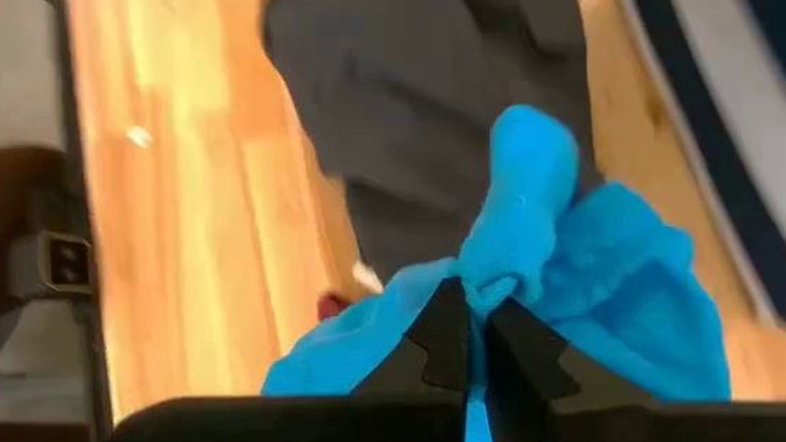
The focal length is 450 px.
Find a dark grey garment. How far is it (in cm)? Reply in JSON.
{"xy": [410, 48], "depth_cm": 30.9}
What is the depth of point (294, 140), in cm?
40.1
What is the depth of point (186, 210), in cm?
39.1
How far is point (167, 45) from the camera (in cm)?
42.5
